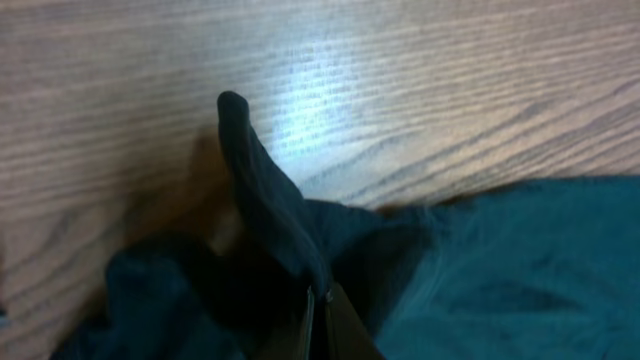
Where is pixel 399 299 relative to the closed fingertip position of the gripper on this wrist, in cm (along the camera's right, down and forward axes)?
(4.6, 3.4, 9.0)

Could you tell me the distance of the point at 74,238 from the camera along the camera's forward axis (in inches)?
6.04

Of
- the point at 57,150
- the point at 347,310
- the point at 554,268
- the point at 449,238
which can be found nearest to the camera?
the point at 347,310

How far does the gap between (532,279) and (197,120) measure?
0.229 metres

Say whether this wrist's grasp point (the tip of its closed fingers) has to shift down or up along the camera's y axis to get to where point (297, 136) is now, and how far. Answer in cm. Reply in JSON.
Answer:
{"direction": "up", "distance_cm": 5.7}

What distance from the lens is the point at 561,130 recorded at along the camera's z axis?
206 millimetres

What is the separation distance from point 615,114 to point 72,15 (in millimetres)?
315

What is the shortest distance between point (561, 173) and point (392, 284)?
135 millimetres

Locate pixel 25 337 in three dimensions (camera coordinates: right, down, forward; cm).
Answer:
(-14.1, 7.5, 15.4)

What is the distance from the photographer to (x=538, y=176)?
206 millimetres

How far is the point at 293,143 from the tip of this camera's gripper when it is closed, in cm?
9.3

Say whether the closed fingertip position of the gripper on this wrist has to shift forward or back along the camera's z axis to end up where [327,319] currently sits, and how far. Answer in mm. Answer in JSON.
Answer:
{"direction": "back", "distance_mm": 26}

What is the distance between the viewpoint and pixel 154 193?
15.9 centimetres

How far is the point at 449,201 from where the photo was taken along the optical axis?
0.194m

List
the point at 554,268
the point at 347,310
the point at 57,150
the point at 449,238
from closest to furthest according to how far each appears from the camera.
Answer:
the point at 347,310 < the point at 57,150 < the point at 449,238 < the point at 554,268

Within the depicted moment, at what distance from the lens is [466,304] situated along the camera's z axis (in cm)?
20.5

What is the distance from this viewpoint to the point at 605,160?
0.216m

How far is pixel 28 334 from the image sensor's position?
0.505ft

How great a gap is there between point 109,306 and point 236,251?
6.5 cm

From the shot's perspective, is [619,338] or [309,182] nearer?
[309,182]

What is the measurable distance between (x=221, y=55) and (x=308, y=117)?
2.05 inches

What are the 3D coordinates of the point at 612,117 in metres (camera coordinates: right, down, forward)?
(0.193, -0.042, 0.213)

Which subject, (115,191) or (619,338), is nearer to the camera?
(115,191)

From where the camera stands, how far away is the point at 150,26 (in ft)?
0.491

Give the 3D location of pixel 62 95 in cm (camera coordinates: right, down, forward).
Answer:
(-11.7, -3.9, 14.6)

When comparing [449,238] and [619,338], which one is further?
[619,338]

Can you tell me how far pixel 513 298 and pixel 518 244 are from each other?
0.121 ft
